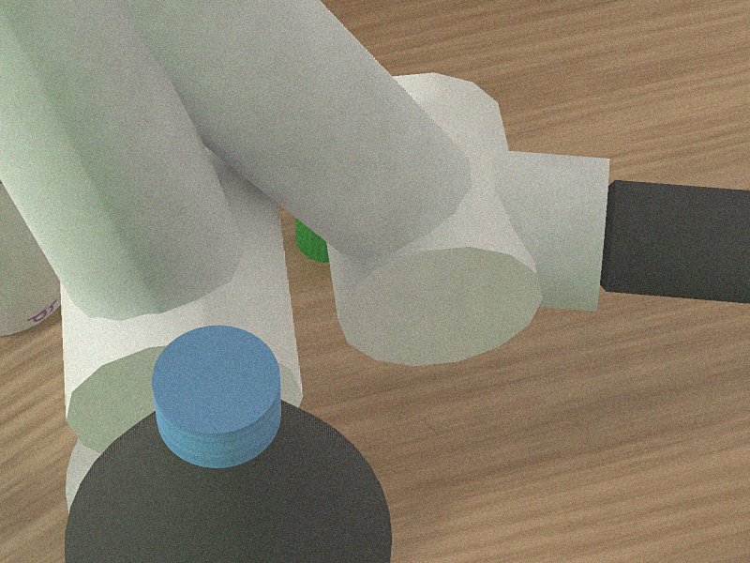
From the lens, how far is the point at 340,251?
0.678 meters

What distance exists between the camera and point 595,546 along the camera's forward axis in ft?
2.459

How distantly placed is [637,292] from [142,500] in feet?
0.988

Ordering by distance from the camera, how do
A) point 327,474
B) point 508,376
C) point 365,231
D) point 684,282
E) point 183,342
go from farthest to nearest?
point 508,376
point 684,282
point 365,231
point 327,474
point 183,342

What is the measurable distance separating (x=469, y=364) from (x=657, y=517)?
0.107 meters

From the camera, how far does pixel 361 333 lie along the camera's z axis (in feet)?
2.283

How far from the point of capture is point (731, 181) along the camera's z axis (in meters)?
0.864

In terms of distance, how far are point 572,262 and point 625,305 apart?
14.7 cm

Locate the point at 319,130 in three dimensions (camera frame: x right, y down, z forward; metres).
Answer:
(-0.018, -0.048, 0.580)

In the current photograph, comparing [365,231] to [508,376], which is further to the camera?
[508,376]

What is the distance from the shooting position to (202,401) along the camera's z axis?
1.380ft

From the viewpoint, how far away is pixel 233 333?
432 millimetres

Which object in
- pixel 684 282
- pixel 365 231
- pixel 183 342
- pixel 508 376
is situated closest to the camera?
pixel 183 342

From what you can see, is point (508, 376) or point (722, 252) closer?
point (722, 252)

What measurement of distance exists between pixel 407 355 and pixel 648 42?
0.281m

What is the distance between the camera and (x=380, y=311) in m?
0.685

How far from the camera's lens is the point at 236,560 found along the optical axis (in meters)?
0.446

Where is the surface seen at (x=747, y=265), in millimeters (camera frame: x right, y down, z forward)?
(140, -6, 680)

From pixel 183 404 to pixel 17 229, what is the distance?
1.126 ft

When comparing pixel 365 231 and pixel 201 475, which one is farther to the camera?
pixel 365 231

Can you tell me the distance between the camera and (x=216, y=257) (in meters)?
0.580

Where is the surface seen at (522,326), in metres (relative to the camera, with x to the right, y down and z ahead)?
(0.058, 0.017, 0.707)

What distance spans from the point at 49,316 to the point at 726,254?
0.303 metres
